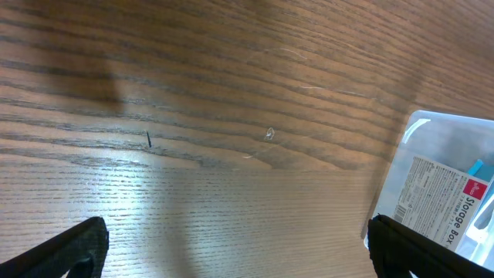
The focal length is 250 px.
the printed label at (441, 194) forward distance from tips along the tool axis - 9.7 centimeters.
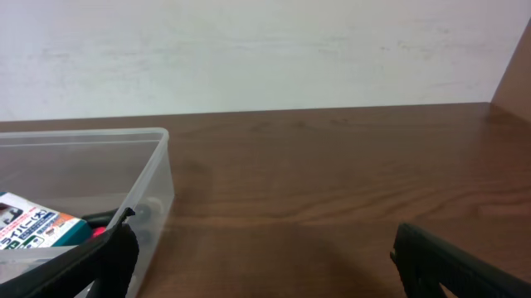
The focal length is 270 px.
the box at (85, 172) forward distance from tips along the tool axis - 23.8 centimeters.
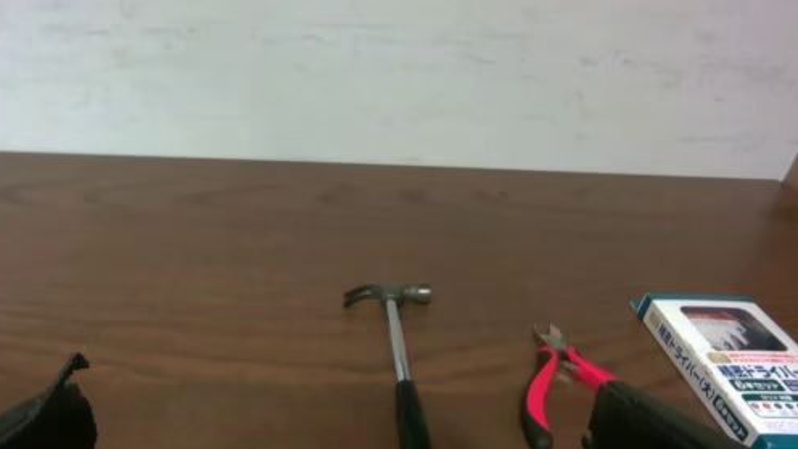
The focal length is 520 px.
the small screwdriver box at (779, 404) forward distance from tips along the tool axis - 15.7 centimeters.
